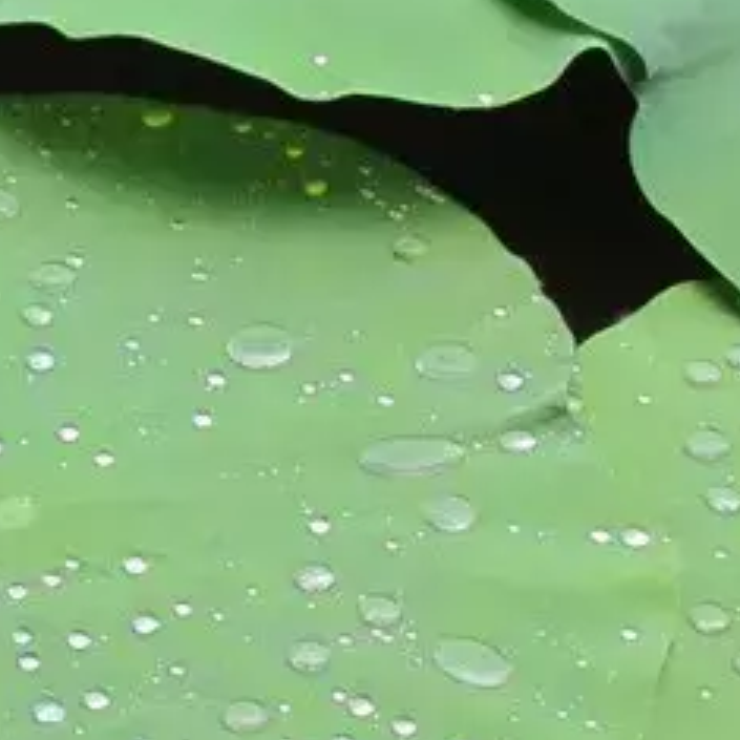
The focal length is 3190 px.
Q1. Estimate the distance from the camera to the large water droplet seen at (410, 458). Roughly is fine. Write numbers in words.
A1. Eighty-eight centimetres

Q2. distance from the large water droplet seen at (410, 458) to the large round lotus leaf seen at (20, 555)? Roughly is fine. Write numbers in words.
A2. Twelve centimetres

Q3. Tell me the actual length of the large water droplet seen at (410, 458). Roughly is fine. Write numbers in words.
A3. Three centimetres

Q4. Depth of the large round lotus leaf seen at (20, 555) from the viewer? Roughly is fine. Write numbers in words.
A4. Eighty-five centimetres

